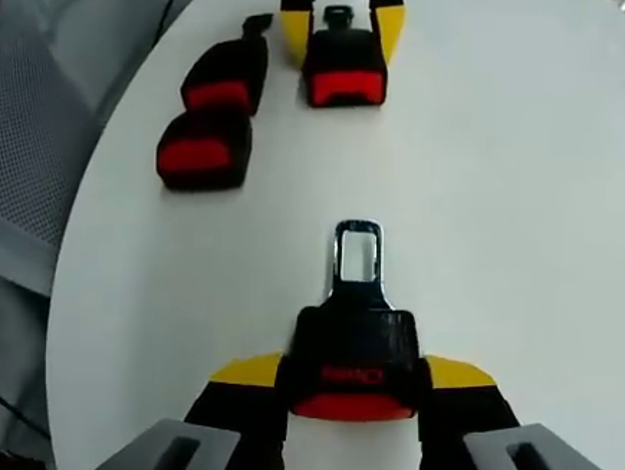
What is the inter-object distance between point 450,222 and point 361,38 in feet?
0.478

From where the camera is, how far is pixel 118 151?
20.4 cm

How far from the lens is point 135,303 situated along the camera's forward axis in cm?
15.6

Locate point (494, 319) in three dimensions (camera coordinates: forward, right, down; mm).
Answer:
(138, 96, 48)

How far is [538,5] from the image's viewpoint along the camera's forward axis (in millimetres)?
294

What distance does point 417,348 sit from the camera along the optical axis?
0.118 m

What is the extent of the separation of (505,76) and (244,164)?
24.1 cm

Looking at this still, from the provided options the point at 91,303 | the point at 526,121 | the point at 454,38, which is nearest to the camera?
the point at 91,303

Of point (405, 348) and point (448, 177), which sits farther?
point (448, 177)

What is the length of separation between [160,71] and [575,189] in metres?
0.379

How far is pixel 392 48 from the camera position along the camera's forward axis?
19.1cm

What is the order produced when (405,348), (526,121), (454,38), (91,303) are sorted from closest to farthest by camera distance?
1. (405,348)
2. (91,303)
3. (526,121)
4. (454,38)

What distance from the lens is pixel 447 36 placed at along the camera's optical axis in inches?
9.32

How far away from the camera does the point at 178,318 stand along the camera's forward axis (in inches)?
5.99

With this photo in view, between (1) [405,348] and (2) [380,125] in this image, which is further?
(2) [380,125]

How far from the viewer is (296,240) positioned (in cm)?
16.5

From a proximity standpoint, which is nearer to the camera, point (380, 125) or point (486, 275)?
point (486, 275)

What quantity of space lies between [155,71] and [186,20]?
0.108 m

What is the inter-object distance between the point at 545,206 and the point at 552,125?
0.298 feet

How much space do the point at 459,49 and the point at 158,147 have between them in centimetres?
27.1

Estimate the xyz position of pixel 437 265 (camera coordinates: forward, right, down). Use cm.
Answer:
(15.3, 6.6, 1.7)

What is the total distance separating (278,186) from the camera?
0.586 ft

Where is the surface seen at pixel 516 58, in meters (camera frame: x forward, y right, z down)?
(0.224, 0.209, -0.182)
